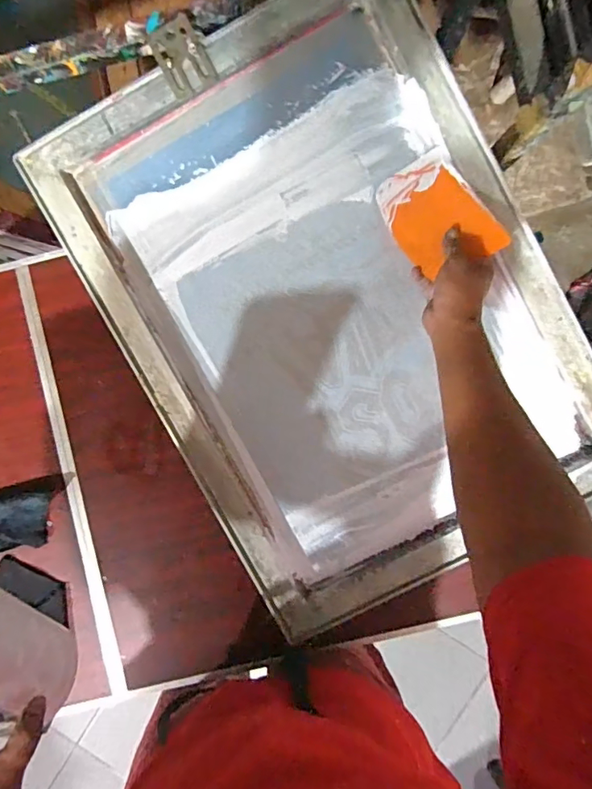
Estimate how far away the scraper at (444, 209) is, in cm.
56.0
